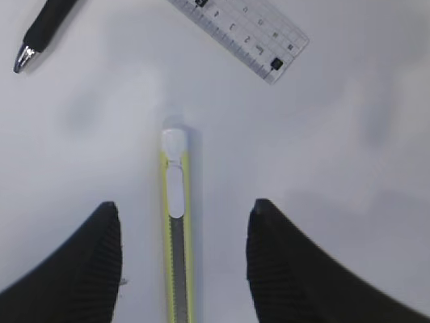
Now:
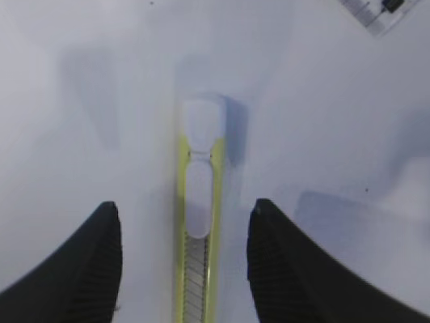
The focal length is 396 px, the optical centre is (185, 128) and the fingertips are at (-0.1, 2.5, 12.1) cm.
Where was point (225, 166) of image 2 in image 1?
[190, 170]
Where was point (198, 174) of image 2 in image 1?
[173, 175]
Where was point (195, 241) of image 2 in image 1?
[175, 221]
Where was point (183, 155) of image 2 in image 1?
[163, 164]
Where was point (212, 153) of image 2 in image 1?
[181, 161]
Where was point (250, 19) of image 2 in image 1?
[196, 76]
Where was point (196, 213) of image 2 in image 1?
[175, 201]
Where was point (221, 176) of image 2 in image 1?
[188, 176]
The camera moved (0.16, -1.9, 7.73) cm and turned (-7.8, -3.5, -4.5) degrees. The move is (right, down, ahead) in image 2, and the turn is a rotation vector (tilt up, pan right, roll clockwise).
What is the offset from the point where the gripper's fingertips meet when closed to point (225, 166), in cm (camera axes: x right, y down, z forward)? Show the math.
Same point in image 1: (190, 170)
Lens distortion: small
With the camera's turn undone = (190, 170) rotated by (7.8, 3.5, 4.5) degrees = (213, 117)
Parallax in y = 117 - 166 = -49 px
Pixels from centre = 117 - 128 = -11 px
Depth = (focal length * move down - pixels from centre * move ahead) / parallax = (396 * (-1.9) - (-11) * 7.73) / (-49) = (-752.4 - (-85.03)) / (-49) = -667.37 / (-49) = 13.6 cm
Right of the camera = (x - centre x) * depth / focal length = (225 - 185) * 13.6 / 396 = 1.4 cm
Down from the camera = (y - centre y) * depth / focal length = (166 - 128) * 13.6 / 396 = 1.3 cm
From the fingertips = (right, down, depth) - fingertips = (1.4, 1.3, 13.6) - (-0.1, 2.5, 12.1) = (1.5, -1.2, 1.5) cm
If I closed now, would that point be between the fingertips? no
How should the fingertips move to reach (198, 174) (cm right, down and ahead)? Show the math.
Same point in image 1: (173, 175)
Lens distortion: small
With the camera's turn undone = (173, 175) rotated by (7.8, 3.5, 4.5) degrees = (196, 121)
Parallax in y = 121 - 174 = -53 px
Pixels from centre = 121 - 128 = -7 px
Depth = (focal length * move down - pixels from centre * move ahead) / parallax = (396 * (-1.9) - (-7) * 7.73) / (-53) = (-752.4 - (-54.11)) / (-53) = -698.29 / (-53) = 13.2 cm
Right of the camera = (x - centre x) * depth / focal length = (198 - 185) * 13.2 / 396 = 0.4 cm
Down from the camera = (y - centre y) * depth / focal length = (174 - 128) * 13.2 / 396 = 1.5 cm
From the fingertips = (right, down, depth) - fingertips = (0.4, 1.5, 13.2) - (-0.1, 2.5, 12.1) = (0.5, -1.0, 1.1) cm
If I closed now, would that point be between the fingertips? maybe
